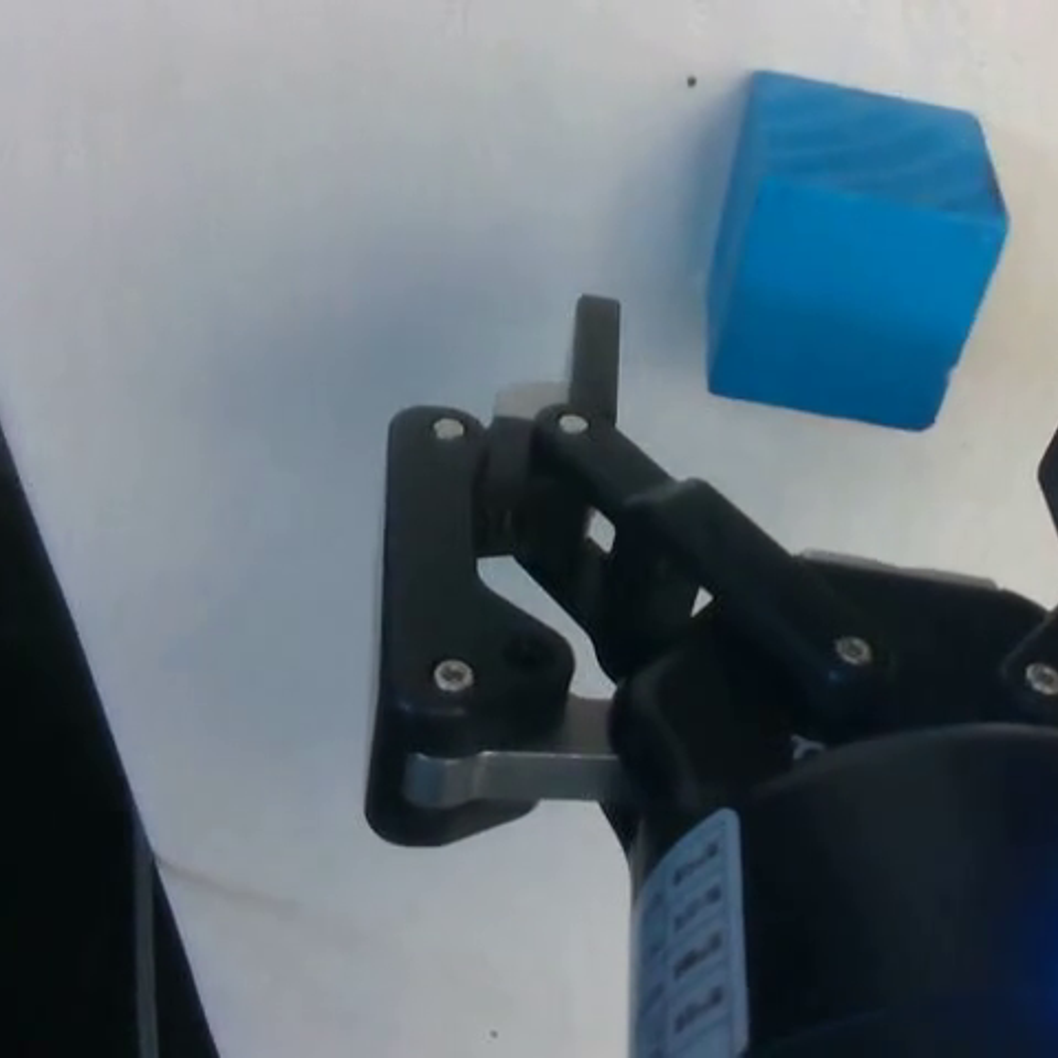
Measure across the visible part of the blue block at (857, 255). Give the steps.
Real size: about 6.8 cm
Opposite edges: (825, 413), (890, 98)
Apparent size = sqrt((890 - 825)^2 + (413 - 98)^2) = 322 px
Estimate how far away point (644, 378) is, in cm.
33.8
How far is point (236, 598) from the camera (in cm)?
40.0
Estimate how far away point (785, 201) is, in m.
0.252
